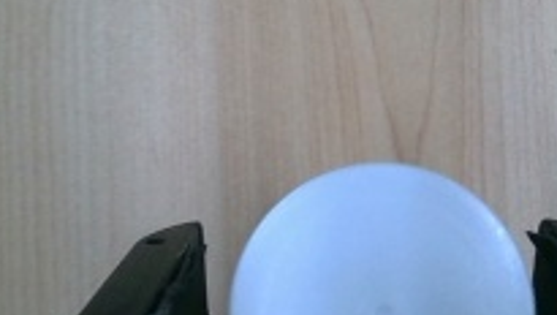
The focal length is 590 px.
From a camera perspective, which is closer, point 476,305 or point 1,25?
point 476,305

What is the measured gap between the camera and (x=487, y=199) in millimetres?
129

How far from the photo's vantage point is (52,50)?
0.144 meters

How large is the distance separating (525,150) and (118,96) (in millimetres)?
94

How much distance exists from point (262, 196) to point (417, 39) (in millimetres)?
51

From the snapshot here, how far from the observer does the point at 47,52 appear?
0.144 meters

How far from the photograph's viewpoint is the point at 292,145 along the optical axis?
5.33 inches

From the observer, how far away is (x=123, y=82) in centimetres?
14.1

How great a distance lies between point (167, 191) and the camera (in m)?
0.135

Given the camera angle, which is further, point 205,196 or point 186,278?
point 205,196

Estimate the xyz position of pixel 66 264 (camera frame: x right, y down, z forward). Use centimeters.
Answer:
(-4.7, 2.4, 13.4)

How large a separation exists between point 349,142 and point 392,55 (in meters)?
0.023

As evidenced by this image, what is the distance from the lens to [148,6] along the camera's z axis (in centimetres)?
14.4

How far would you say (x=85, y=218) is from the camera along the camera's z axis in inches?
5.34

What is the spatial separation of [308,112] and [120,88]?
0.044 m

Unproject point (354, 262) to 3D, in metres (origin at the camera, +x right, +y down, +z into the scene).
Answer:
(0.010, 0.014, 0.076)

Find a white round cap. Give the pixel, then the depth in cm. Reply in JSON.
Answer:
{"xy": [384, 310], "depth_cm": 7.5}
